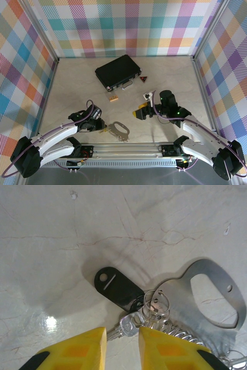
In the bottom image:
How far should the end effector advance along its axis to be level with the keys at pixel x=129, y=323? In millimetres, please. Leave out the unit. 32
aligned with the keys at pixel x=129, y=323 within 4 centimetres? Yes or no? yes
